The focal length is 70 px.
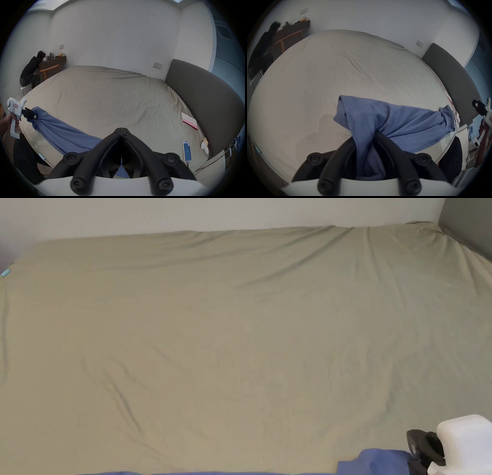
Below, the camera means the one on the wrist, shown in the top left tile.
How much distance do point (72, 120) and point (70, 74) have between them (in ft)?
2.827

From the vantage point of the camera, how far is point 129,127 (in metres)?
0.385

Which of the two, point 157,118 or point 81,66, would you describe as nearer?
point 157,118

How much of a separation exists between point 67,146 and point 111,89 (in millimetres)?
570

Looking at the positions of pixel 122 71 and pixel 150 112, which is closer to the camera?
pixel 150 112

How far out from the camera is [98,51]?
113.6 centimetres

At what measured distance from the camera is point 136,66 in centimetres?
127.1

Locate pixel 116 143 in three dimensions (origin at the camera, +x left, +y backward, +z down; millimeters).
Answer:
(7, -75, 53)

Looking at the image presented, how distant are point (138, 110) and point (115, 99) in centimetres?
20.2

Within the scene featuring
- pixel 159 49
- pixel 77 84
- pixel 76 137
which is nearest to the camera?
pixel 76 137

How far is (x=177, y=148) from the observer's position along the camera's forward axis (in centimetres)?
27.8

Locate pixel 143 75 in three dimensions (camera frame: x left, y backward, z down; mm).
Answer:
(-398, -1285, -432)

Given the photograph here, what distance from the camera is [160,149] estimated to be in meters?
0.286

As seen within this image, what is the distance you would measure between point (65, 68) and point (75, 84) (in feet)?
4.336

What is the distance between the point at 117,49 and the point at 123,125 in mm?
1260

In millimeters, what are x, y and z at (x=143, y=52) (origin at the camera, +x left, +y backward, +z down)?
(-372, -1106, -813)

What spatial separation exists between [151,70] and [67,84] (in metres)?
1.382

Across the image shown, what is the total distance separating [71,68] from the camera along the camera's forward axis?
111.3 centimetres

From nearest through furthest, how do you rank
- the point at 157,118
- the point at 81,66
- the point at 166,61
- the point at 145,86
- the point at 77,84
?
the point at 157,118
the point at 77,84
the point at 145,86
the point at 166,61
the point at 81,66

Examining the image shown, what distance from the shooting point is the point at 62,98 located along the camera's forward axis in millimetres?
458

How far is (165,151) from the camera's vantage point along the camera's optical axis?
0.274 meters

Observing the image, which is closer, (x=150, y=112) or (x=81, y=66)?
(x=150, y=112)

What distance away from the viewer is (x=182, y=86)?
777 mm
